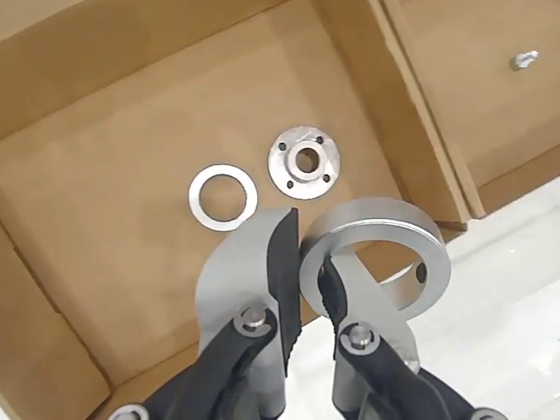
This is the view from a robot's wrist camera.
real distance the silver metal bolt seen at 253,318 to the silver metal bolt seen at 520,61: 33.6 centimetres.
